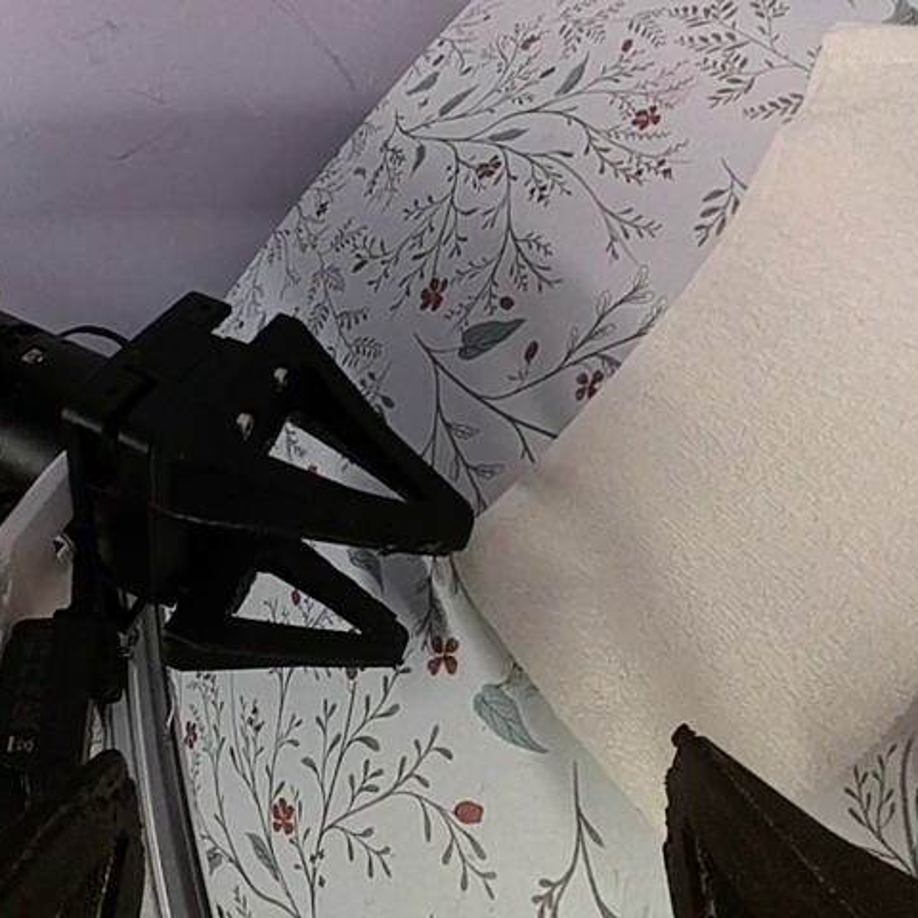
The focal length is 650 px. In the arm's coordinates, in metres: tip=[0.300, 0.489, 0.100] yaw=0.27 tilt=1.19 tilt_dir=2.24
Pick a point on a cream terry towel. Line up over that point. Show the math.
Cream terry towel: at (750, 553)
Going straight down, the gripper lands at: (626, 788)
Error right in the picture: about 0.044 m
Error up in the picture: about 0.049 m
Picture right, in the arm's axes = (cos(yaw), sin(yaw)) = (cos(0.27), sin(0.27)) = (0.964, 0.267)
Picture up, in the arm's axes = (-sin(yaw), cos(yaw)) = (-0.267, 0.964)
Move = error right * picture right + error up * picture up = 0.044 * (0.964, 0.267) + 0.049 * (-0.267, 0.964) = (0.029, 0.059) m
New position = tip + move = (0.300, 0.489) + (0.029, 0.059) = (0.329, 0.548) m
Length of the move = sqrt(0.029^2 + 0.059^2) = 0.066 m
Lined up already (within 0.02 m)? 0.066 >= 0.02, so no
